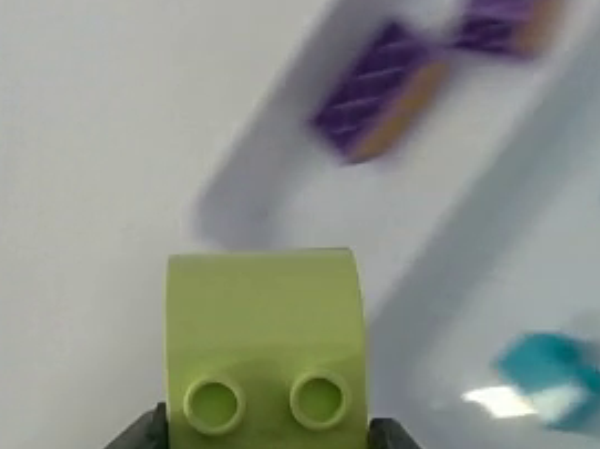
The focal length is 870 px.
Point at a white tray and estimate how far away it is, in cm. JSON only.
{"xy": [282, 195], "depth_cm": 41.5}
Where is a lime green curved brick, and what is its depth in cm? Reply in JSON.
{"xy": [269, 410], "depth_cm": 13.2}
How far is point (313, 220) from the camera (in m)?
0.40
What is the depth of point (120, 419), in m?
0.46
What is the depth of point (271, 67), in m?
0.43
